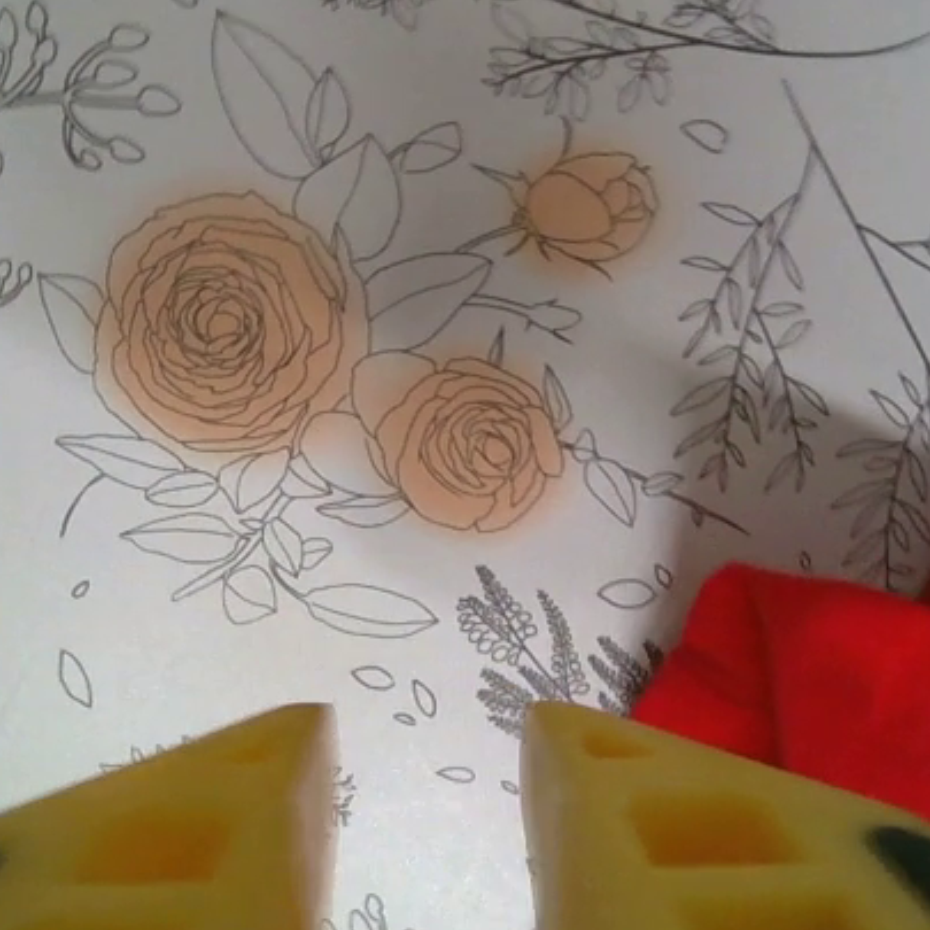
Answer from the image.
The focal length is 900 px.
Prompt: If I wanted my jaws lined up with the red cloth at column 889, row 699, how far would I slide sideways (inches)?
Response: Right: 2.5 in.

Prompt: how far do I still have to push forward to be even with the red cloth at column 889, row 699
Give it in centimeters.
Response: 2.2 cm.

